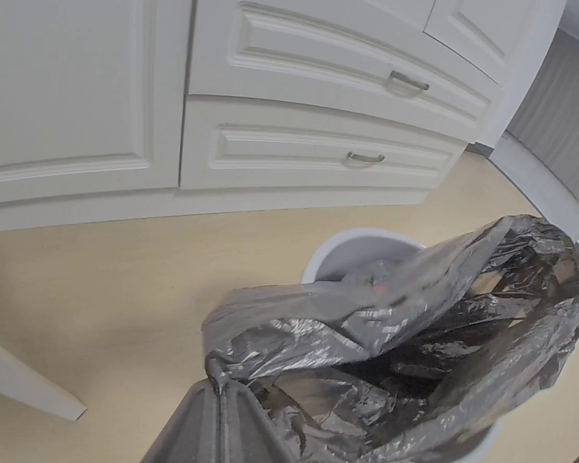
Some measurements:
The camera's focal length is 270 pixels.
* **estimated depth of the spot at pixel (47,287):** 31.7 centimeters
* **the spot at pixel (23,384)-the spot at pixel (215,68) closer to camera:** the spot at pixel (23,384)
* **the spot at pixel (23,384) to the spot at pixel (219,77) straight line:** 41.8 centimeters
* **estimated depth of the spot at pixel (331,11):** 33.1 centimeters
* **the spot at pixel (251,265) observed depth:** 50.5 centimeters
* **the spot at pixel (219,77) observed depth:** 34.1 centimeters
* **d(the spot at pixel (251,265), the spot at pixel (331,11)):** 43.8 centimeters
